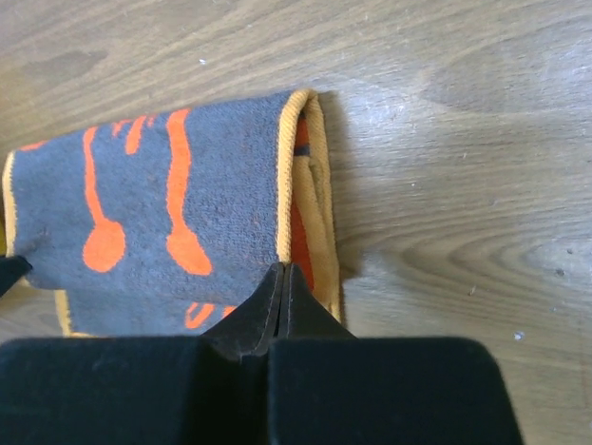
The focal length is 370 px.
Would you say pixel x=16, y=111 or pixel x=588, y=415 is farther from the camera? Answer: pixel x=16, y=111
Tell me: pixel x=528, y=9 or pixel x=377, y=100, which is nearer the camera? Answer: pixel x=528, y=9
Estimate how far from the lens pixel x=484, y=176 is. Measure in m. Answer: 0.144
Range to pixel x=464, y=127 in m? Answer: 0.144
Checking: how far is pixel x=495, y=300 from my camera right now in m? Answer: 0.151
